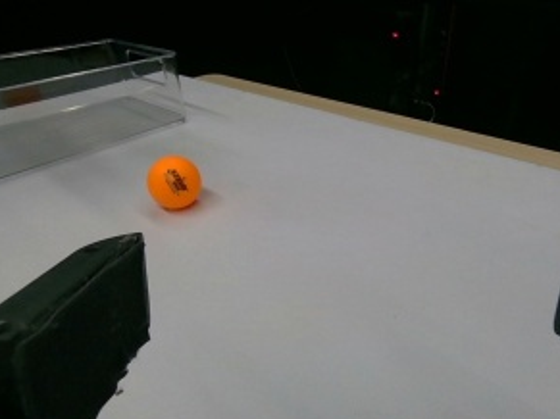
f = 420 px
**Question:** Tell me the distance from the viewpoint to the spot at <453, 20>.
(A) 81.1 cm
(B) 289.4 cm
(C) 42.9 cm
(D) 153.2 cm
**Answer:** (D)

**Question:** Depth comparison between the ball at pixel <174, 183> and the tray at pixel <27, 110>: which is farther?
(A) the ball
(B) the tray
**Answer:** (B)

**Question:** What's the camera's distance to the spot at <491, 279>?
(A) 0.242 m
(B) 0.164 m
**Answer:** (A)

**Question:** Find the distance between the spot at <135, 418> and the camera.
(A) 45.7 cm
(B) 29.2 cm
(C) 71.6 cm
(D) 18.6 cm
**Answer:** (D)

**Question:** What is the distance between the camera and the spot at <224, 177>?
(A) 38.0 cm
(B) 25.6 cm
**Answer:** (A)

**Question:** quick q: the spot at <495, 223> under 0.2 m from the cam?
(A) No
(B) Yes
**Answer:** (A)

